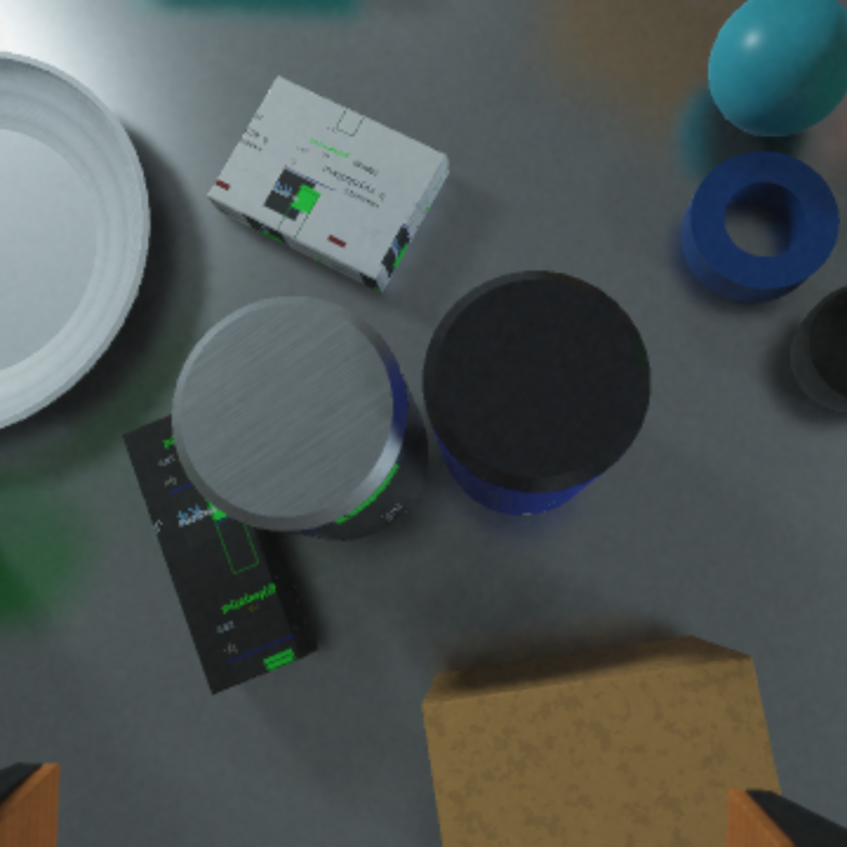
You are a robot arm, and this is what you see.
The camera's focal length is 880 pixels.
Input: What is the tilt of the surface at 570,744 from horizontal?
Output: 0°.
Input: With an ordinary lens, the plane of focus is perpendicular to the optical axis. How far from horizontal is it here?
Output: 10°.
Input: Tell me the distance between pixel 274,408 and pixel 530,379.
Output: 3 inches.
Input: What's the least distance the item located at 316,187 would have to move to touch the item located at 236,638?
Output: 3 inches.
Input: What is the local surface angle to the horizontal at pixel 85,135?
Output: 24°.
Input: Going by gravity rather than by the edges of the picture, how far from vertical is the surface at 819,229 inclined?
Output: 90°.
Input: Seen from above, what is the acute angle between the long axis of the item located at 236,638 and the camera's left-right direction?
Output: 68°.
